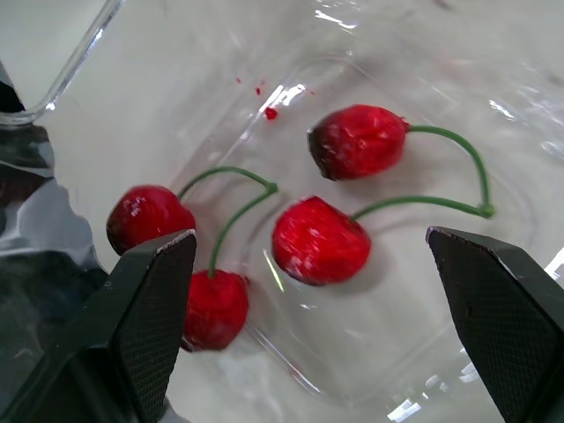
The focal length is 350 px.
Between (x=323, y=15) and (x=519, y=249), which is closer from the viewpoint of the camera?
(x=519, y=249)

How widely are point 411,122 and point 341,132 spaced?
0.03 meters

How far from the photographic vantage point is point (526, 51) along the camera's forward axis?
0.357 feet

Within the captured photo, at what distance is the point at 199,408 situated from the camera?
0.14m

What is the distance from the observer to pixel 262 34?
13.7cm

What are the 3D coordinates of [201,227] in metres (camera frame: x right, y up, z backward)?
(-0.034, -0.006, -0.144)

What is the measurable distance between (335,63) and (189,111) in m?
0.06

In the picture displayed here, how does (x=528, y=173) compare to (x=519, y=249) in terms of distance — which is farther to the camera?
(x=528, y=173)

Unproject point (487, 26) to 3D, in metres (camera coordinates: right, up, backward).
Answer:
(0.067, 0.061, -0.112)

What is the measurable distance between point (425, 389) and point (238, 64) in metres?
0.14

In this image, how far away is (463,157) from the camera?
0.376ft

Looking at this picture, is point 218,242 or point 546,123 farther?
point 218,242

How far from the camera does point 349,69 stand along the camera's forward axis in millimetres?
128

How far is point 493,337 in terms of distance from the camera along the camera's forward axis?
71 millimetres

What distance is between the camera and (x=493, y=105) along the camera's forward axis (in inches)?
4.41

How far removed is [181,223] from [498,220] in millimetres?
110

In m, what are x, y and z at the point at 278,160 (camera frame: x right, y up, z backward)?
(-0.002, 0.020, -0.136)

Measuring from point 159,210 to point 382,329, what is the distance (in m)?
0.09

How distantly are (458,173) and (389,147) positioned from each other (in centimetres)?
2.9

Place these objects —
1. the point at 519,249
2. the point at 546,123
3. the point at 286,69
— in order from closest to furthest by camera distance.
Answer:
the point at 519,249, the point at 546,123, the point at 286,69

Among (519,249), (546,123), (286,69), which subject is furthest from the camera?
(286,69)

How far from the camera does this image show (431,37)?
0.12 metres

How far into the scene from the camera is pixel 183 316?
0.295ft
